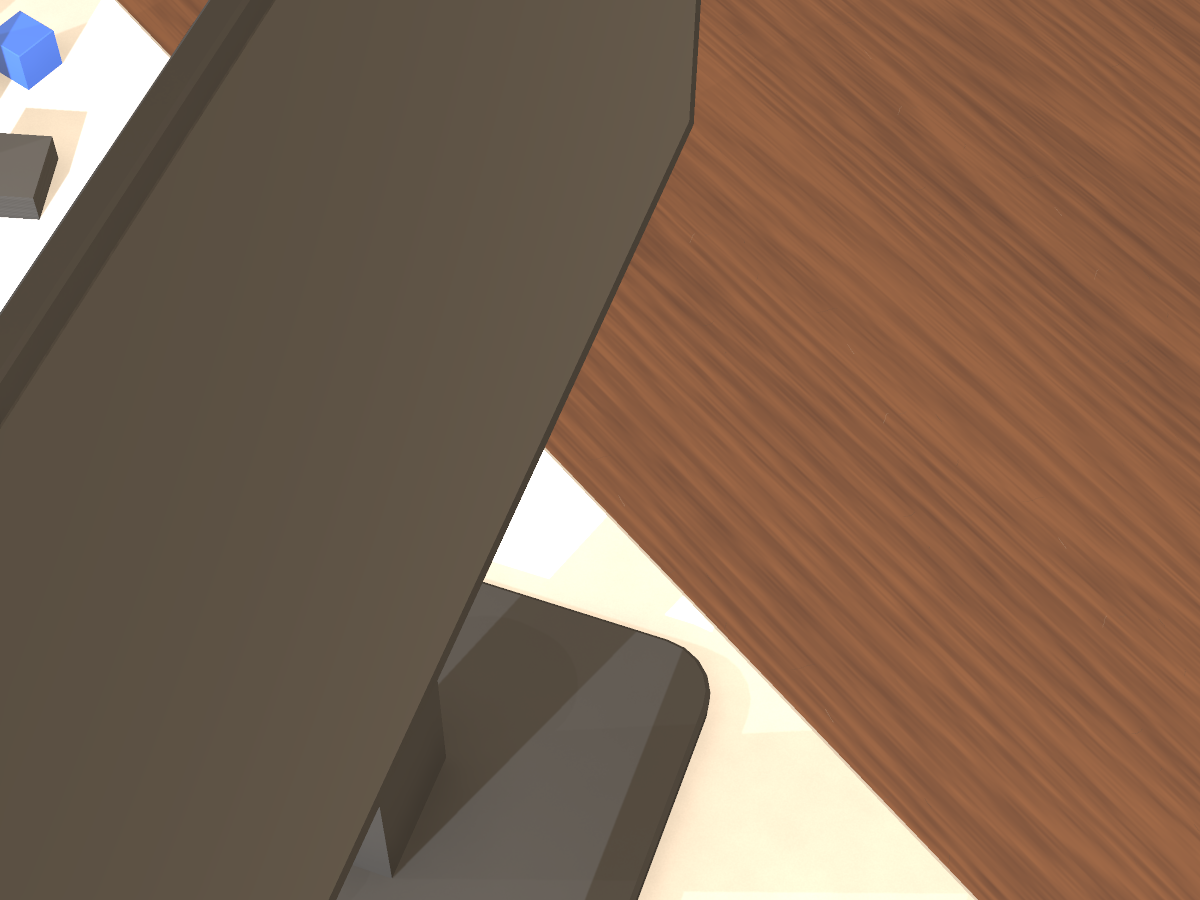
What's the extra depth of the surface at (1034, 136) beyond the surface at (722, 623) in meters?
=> by 0.30m
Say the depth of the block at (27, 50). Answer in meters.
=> Roughly 1.07m.
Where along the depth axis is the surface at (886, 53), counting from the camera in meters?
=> 2.07m.
